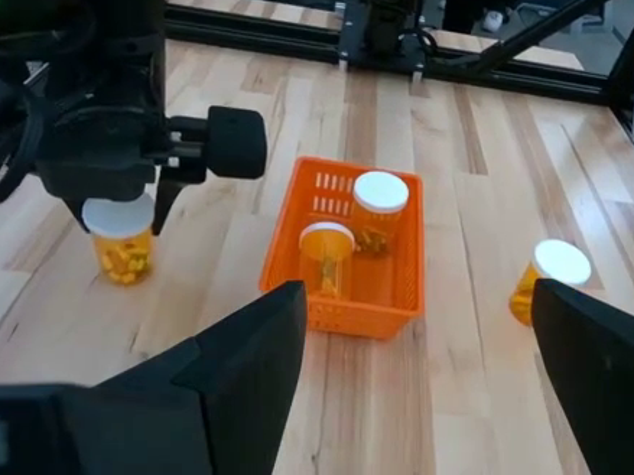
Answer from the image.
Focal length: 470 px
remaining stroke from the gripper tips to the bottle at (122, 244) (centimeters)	19.6
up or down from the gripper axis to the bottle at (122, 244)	down
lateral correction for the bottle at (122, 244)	left
